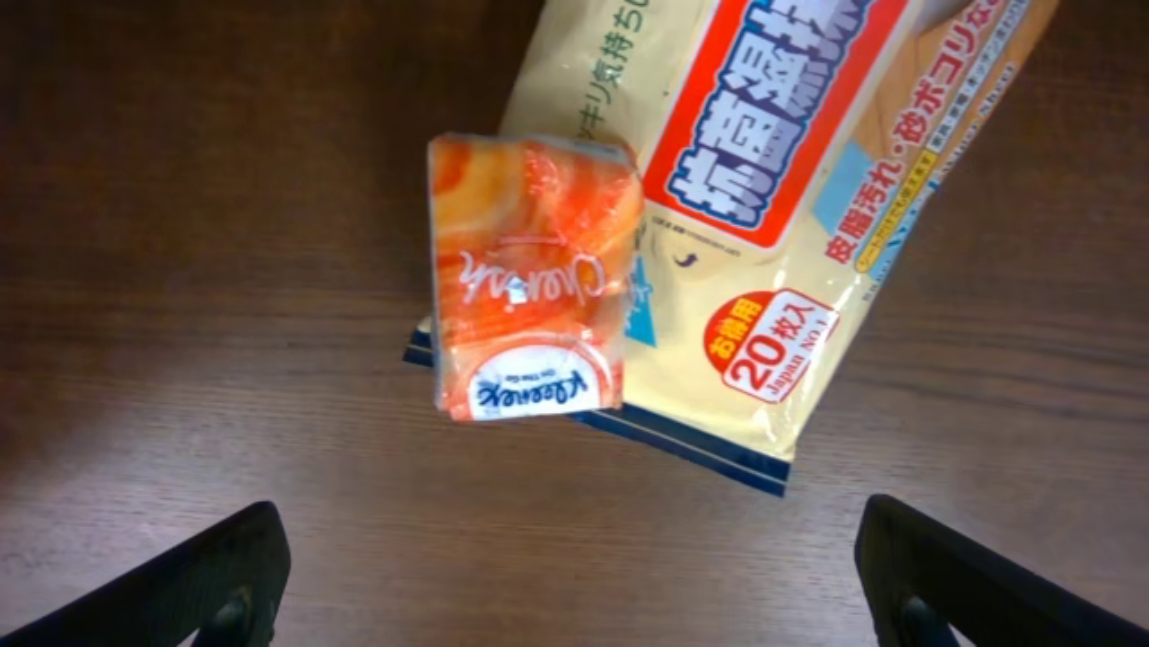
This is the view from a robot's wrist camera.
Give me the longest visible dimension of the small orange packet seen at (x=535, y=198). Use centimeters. Around 7.2 centimeters.
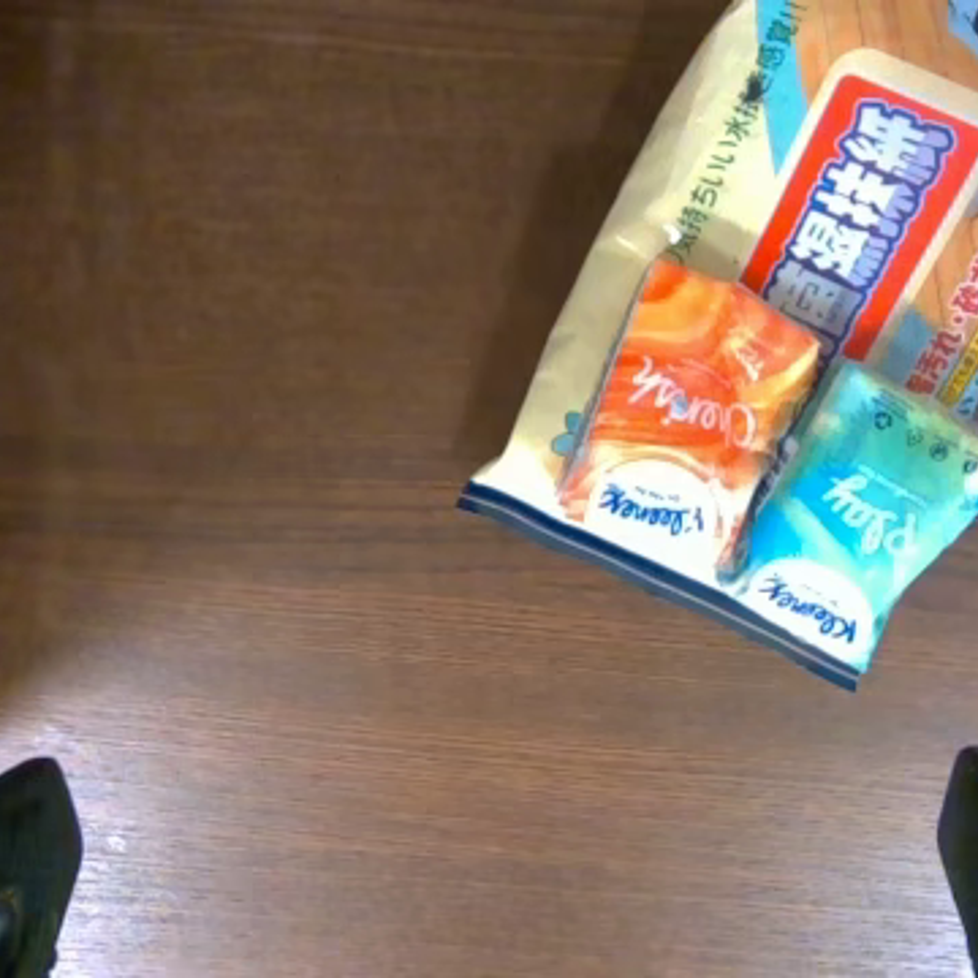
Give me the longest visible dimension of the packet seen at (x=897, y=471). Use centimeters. Around 7.3 centimeters.
